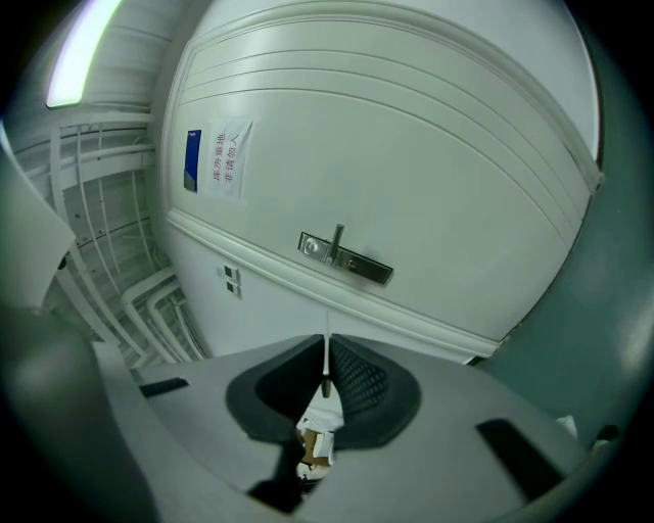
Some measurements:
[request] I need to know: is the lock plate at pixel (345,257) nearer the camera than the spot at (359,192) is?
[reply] no
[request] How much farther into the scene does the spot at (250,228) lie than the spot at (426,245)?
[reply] The spot at (250,228) is farther by 145 millimeters.
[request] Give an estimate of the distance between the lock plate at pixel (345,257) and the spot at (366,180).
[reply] Looks like 248 millimeters.
